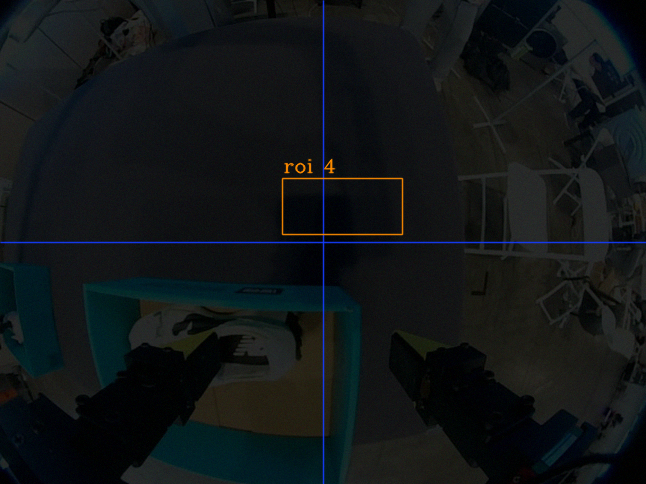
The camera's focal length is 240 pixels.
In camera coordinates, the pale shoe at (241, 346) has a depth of 299 mm.
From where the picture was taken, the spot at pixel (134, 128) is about 361 mm away.
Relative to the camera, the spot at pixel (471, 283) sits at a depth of 1202 mm.
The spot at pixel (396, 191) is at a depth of 383 mm.
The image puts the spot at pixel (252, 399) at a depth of 336 mm.
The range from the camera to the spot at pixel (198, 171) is 364 mm.
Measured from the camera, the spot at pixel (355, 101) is 392 mm away.
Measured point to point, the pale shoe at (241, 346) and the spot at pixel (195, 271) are 147 mm apart.
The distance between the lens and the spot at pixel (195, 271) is 352 mm.
